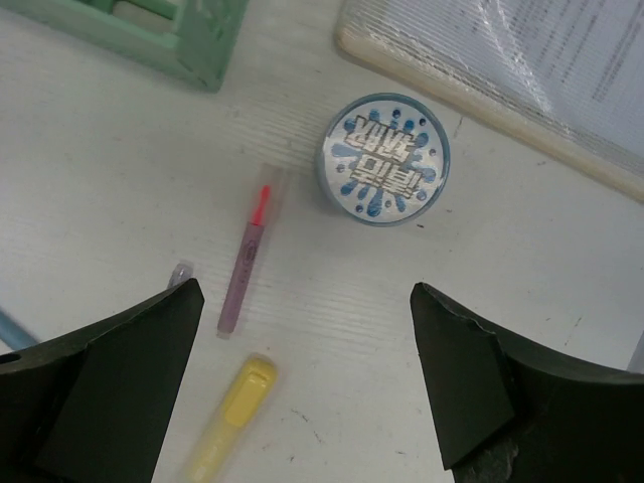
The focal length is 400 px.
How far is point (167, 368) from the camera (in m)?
0.12
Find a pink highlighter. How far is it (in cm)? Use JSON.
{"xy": [237, 286], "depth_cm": 26.2}
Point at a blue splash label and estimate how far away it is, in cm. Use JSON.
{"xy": [383, 160], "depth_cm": 18.4}
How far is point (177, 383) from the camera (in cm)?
12.9
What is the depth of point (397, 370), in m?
0.28
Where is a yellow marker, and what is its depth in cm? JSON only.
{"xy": [254, 382], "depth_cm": 26.5}
